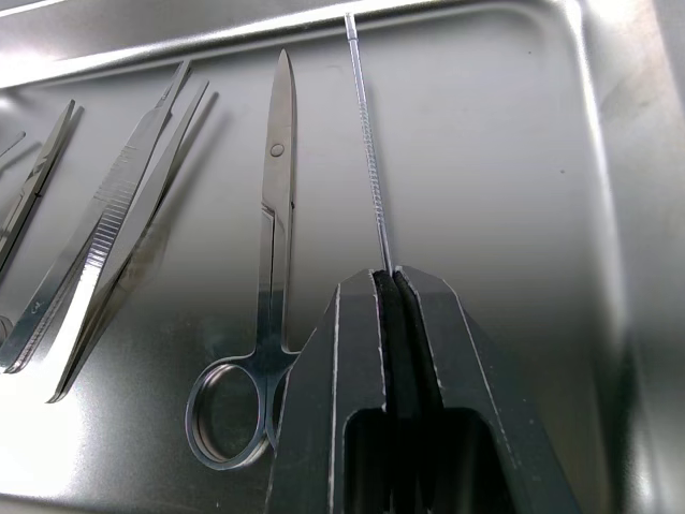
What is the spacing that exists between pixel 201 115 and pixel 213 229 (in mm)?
51

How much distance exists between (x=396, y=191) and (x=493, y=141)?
0.031m

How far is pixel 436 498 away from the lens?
0.061 m

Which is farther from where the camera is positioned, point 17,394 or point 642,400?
point 17,394

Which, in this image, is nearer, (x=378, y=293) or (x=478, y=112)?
(x=378, y=293)

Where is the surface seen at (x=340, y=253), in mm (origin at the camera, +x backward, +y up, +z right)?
(-115, 1, 0)

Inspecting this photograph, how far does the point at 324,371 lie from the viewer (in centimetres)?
6.2

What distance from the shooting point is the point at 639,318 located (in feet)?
0.306

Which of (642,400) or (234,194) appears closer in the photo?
(642,400)

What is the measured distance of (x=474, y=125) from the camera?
0.396 ft

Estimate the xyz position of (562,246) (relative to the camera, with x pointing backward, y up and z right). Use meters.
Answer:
(-0.104, 0.003, 0.054)

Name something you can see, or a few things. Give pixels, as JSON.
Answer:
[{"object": "thin probe", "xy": [365, 129]}]

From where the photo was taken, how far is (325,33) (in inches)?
5.96

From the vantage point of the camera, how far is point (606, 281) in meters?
0.098

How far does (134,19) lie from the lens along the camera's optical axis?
17.0 centimetres

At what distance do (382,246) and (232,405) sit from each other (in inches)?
2.19

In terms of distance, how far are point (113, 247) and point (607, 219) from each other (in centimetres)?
14.6

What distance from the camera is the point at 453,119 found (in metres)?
0.123
